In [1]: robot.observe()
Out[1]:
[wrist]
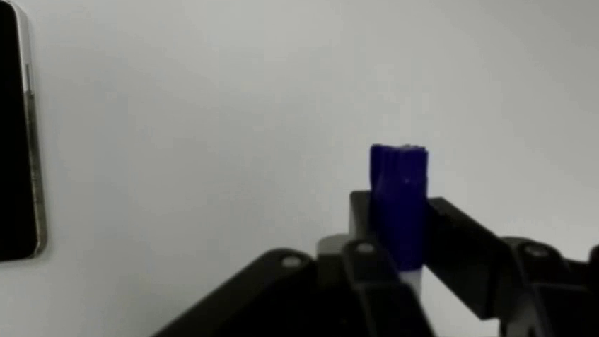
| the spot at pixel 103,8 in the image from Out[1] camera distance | 0.306 m |
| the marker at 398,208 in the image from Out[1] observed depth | 0.156 m |
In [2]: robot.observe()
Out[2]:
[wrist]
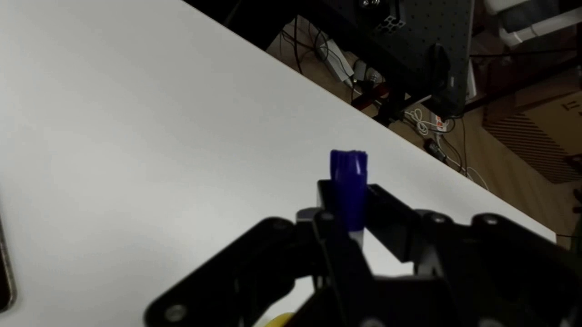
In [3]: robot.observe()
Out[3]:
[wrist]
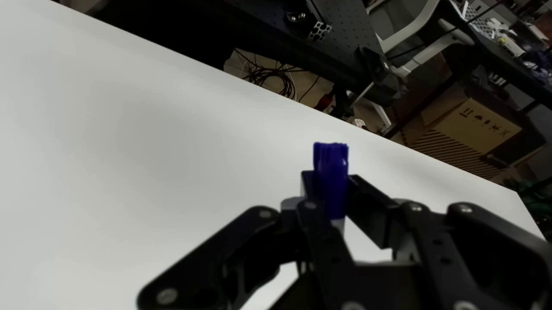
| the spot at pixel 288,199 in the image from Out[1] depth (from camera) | 0.325 m |
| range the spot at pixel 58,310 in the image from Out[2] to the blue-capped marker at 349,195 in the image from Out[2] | 0.263 m |
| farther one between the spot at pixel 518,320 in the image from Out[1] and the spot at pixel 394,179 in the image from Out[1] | The spot at pixel 394,179 in the image from Out[1] |
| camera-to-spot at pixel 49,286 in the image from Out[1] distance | 0.307 m |
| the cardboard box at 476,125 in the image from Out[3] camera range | 2.001 m |
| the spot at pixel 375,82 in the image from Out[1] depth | 0.330 m |
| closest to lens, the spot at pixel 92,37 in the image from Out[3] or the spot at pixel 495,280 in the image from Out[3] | The spot at pixel 495,280 in the image from Out[3] |
